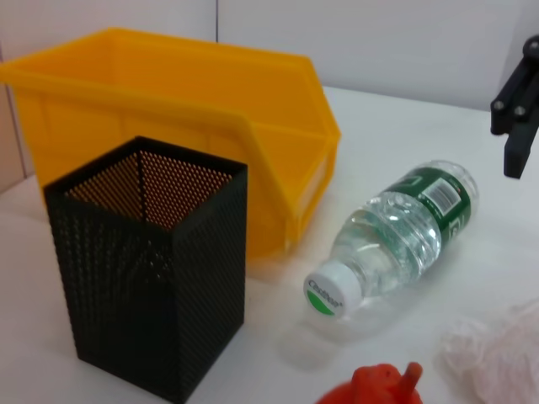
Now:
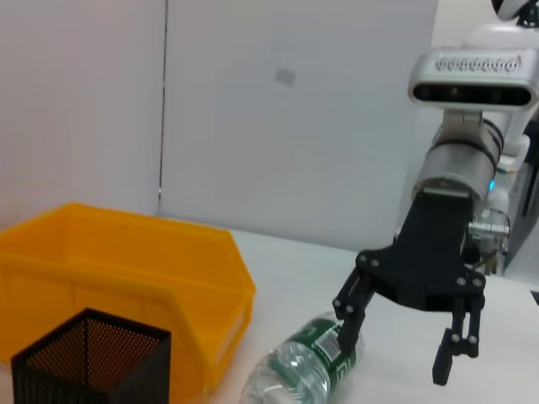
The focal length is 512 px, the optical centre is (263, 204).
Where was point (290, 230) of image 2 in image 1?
[370, 81]
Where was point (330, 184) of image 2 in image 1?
[423, 21]
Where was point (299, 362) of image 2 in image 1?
[401, 216]
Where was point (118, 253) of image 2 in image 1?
[174, 91]
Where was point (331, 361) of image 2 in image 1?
[443, 215]
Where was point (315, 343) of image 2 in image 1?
[422, 194]
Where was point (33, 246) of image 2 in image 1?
[73, 76]
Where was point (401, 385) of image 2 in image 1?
[520, 249]
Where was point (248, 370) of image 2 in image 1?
[331, 228]
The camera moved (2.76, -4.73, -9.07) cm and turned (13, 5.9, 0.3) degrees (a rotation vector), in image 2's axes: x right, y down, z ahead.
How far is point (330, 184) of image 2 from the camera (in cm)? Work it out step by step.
Same point in image 1: (423, 21)
Lens distortion: small
Without the rotation = (423, 21) rotated by (-13, -5.9, -0.3) degrees = (359, 147)
Disparity in y = 147 - 184 = -37 px
Pixels from centre = 147 - 204 = -57 px
Depth = (focal length * move down - pixels from centre * move ahead) / disparity = (512 * (-4.73) - (-57) * (-9.07)) / (-37) = (-2421.76 - 516.99) / (-37) = -2938.75 / (-37) = 79.4 cm
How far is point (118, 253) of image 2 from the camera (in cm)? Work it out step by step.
Same point in image 1: (174, 91)
Lens distortion: small
Without the rotation = (174, 91) rotated by (-13, -5.9, -0.3) degrees = (121, 208)
Disparity in y = 208 - 253 = -45 px
Pixels from centre = 208 - 204 = 4 px
Depth = (focal length * move down - pixels from centre * move ahead) / disparity = (512 * (-4.73) - 4 * (-9.07)) / (-45) = (-2421.76 - (-36.28)) / (-45) = -2385.48 / (-45) = 53.0 cm
